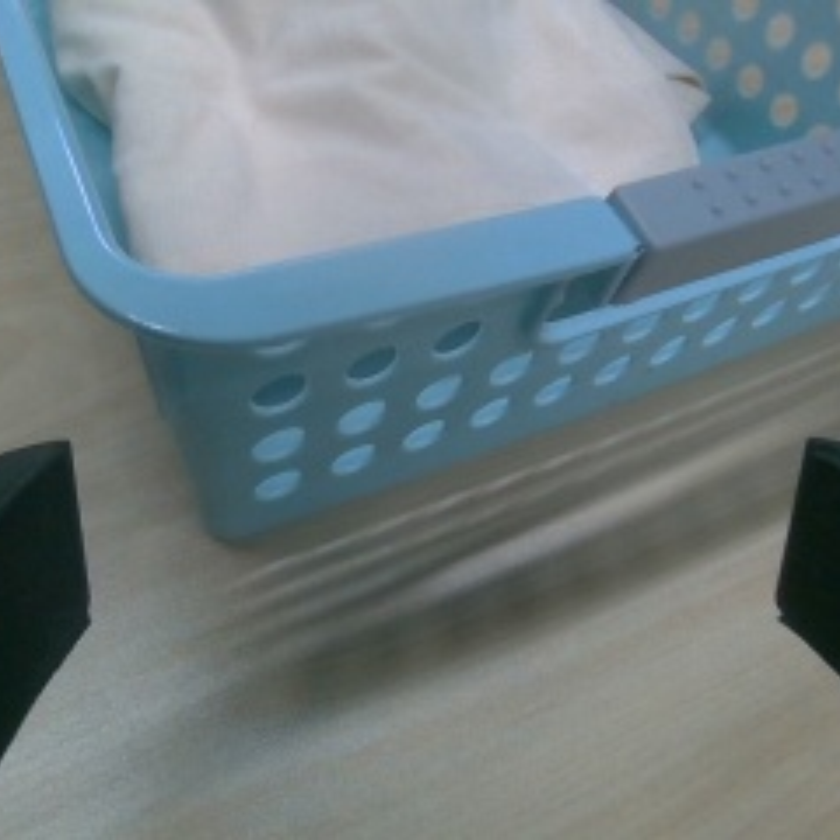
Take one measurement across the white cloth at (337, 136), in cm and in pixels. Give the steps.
Physical span ≈ 16.1 cm
Opposite edges: (113, 136), (687, 136)
Apparent span = 687 - 113 = 574 px
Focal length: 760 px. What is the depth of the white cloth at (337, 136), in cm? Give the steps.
Distance from the camera = focal length · physical span / apparent span = 760 · 16.1 / 574 = 21.3 cm
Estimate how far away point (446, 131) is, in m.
0.19
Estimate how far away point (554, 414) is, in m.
0.17
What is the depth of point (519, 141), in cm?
21.1
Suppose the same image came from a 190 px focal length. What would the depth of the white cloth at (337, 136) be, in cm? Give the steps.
Distance from the camera = focal length · physical span / apparent span = 190 · 16.1 / 574 = 5.3 cm
